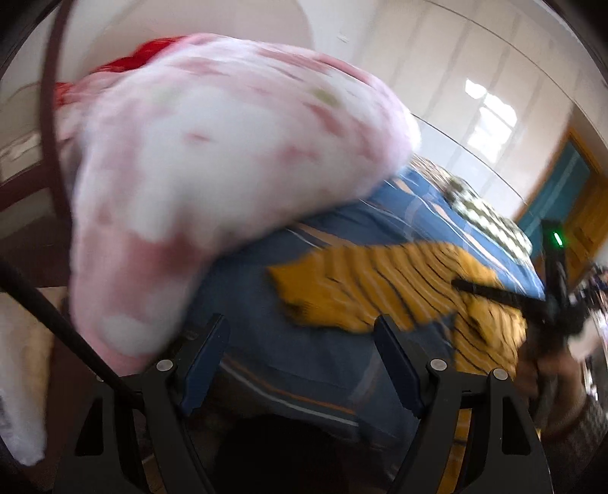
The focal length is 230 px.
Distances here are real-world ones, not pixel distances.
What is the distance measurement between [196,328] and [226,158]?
0.140 m

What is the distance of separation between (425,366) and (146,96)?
0.779 feet

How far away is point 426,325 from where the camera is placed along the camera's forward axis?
25.3cm

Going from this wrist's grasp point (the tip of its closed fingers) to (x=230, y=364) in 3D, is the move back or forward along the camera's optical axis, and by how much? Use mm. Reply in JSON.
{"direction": "forward", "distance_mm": 32}

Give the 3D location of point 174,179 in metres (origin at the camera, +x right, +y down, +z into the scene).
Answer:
(-0.073, -0.044, 0.115)

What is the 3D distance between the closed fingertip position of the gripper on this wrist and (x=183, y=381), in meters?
0.079

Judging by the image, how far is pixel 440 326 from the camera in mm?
262

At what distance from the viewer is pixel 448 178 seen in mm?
1087

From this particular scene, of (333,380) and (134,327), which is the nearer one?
(134,327)

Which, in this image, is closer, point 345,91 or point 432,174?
point 345,91

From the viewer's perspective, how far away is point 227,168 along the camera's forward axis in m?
0.130

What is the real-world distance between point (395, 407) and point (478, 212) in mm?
726

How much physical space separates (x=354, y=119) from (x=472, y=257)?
17.43 inches

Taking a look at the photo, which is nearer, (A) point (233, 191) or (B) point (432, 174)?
(A) point (233, 191)

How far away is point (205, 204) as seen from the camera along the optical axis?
127 mm

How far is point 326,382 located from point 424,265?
26.1cm

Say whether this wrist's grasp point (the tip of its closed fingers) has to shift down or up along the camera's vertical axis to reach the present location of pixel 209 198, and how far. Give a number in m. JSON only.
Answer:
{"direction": "up", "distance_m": 0.068}

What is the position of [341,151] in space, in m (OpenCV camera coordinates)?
(0.039, -0.105, 0.220)

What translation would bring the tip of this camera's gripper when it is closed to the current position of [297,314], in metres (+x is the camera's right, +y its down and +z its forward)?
(-0.004, 0.016, 0.066)

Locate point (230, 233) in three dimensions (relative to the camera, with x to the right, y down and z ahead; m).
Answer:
(-0.048, -0.015, 0.152)

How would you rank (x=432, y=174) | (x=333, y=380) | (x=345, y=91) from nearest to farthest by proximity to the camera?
(x=333, y=380) < (x=345, y=91) < (x=432, y=174)

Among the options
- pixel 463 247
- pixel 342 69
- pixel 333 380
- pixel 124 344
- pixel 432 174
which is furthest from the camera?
pixel 432 174

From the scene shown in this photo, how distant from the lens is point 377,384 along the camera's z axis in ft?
0.595

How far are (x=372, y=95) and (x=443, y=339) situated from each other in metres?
0.384

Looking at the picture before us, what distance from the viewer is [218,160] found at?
0.126 m

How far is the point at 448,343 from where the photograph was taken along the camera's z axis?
0.804ft

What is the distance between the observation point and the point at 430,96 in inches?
60.10
